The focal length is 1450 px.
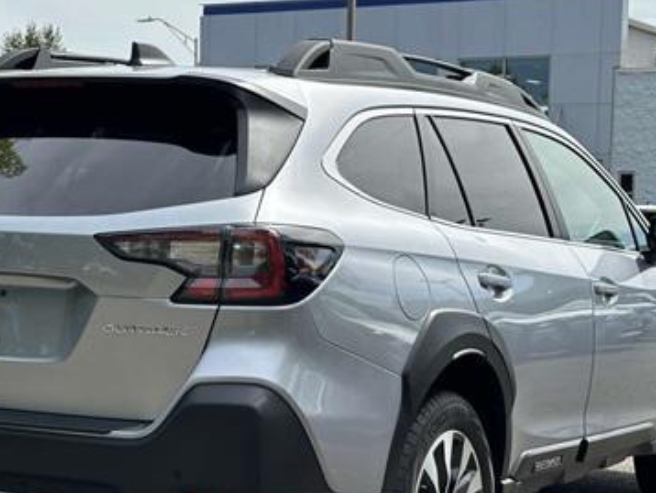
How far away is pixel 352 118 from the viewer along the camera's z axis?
15.4 ft

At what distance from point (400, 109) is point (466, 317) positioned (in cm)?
79

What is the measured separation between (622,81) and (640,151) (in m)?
2.22

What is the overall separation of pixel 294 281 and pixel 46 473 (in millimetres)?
876

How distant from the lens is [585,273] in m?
5.86

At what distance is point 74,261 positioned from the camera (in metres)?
4.06

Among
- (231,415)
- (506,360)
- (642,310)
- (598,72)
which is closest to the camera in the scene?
(231,415)

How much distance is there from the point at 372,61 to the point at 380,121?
0.42 meters

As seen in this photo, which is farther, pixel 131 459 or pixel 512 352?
pixel 512 352

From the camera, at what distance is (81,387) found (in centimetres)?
405

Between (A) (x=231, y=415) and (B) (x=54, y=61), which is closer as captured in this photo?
(A) (x=231, y=415)

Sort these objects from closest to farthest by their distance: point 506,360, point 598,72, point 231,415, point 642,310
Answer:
point 231,415, point 506,360, point 642,310, point 598,72

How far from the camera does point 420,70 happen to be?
5.86 metres

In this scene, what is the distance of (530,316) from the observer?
5.29m

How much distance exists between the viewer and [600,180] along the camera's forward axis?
658 cm

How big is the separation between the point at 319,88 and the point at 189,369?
114 cm

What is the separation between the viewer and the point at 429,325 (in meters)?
4.54

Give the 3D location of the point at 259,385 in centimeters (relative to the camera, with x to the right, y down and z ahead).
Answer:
(-19, 38, 392)

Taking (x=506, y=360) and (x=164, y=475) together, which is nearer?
(x=164, y=475)

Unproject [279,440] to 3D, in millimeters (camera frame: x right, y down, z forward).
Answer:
(-132, 529, 3933)

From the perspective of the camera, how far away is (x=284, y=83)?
14.8ft

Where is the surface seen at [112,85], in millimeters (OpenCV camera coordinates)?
(-654, -490, 4399)

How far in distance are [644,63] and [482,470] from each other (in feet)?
140
